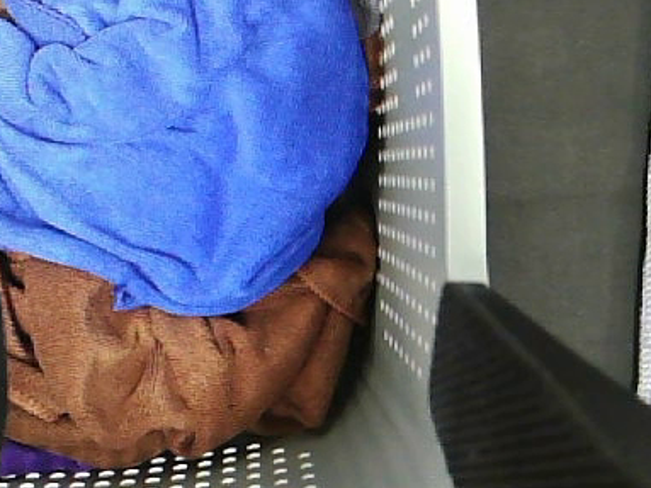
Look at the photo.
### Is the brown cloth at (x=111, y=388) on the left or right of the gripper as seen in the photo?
left

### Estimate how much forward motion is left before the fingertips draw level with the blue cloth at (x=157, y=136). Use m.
roughly 0.213 meters

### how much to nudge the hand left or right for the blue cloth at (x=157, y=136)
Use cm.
left: 2.1 centimeters

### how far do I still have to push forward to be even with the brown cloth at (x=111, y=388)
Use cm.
roughly 16.7 centimeters

